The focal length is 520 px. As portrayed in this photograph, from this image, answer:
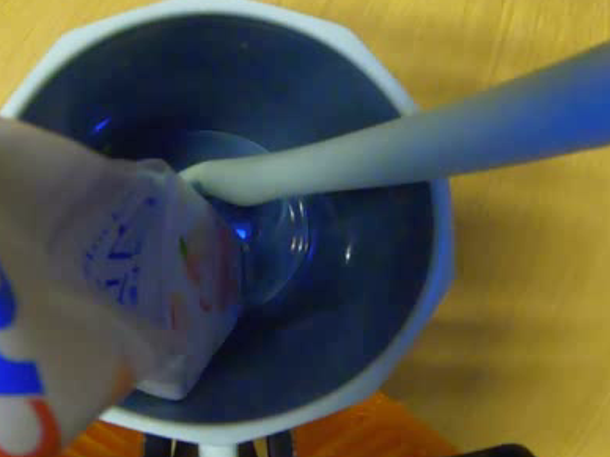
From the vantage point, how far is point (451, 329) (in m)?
0.204

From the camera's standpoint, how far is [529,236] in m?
0.209

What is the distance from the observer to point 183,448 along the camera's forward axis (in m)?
0.088

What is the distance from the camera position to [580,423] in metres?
0.201

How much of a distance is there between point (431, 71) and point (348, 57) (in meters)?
0.156

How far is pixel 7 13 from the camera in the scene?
0.197m

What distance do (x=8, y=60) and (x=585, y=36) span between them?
298mm

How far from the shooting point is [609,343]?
0.674 feet

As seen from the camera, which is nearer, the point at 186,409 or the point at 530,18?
the point at 186,409

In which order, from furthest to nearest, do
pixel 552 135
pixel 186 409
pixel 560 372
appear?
1. pixel 560 372
2. pixel 186 409
3. pixel 552 135

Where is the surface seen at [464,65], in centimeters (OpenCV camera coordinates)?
(7.7, -8.1, 21.5)

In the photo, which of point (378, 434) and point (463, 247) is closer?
point (378, 434)

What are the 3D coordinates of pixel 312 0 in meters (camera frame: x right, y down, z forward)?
(0.006, -0.118, 0.212)

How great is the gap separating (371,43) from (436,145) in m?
0.172

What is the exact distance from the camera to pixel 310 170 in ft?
0.278

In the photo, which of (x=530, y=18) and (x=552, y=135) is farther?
(x=530, y=18)

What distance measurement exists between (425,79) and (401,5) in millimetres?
44

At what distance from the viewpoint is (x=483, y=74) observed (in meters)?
0.216

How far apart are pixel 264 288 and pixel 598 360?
6.85 inches

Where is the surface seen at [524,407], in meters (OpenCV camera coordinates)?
(0.101, 0.096, 0.201)

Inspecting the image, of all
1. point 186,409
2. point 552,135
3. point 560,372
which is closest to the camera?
point 552,135

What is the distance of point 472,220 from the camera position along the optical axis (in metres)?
0.209
